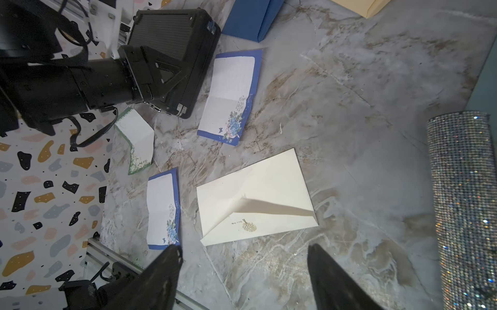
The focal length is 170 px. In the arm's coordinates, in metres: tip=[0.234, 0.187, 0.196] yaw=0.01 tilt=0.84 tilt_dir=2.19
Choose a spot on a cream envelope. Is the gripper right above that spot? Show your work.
Cream envelope: at (256, 202)
Spot straight below the gripper: (315, 215)
Gap right in the picture: about -0.092 m
Gap up in the picture: about 0.013 m
Picture right, in the arm's axes = (cos(yaw), sin(yaw)) = (cos(0.01), sin(0.01)) = (1.000, 0.010)
Picture up, in the arm's axes = (-sin(yaw), cos(yaw)) = (-0.010, 1.000)
Move = gap right * picture right + gap up * picture up = -0.092 * (1.000, 0.010) + 0.013 * (-0.010, 1.000) = (-0.092, 0.012) m
Goal = tip + move = (0.234, 0.187) + (-0.092, 0.012) = (0.142, 0.199) m
Length of the move = sqrt((-0.092)^2 + 0.012^2) = 0.093 m
Lined up (within 0.02 m)? 0.093 >= 0.02, so no
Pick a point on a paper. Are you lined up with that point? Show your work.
Paper: at (237, 66)
Spot straight below the gripper: (315, 215)
Gap right in the picture: about -0.130 m
Gap up in the picture: about 0.262 m
Picture right, in the arm's axes = (cos(yaw), sin(yaw)) = (cos(0.01), sin(0.01)) = (1.000, 0.010)
Picture up, in the arm's axes = (-sin(yaw), cos(yaw)) = (-0.010, 1.000)
Move = gap right * picture right + gap up * picture up = -0.130 * (1.000, 0.010) + 0.262 * (-0.010, 1.000) = (-0.133, 0.261) m
Goal = tip + move = (0.234, 0.187) + (-0.133, 0.261) = (0.101, 0.448) m
Length of the move = sqrt((-0.133)^2 + 0.261^2) = 0.293 m
Lined up (within 0.02 m)? 0.293 >= 0.02, so no
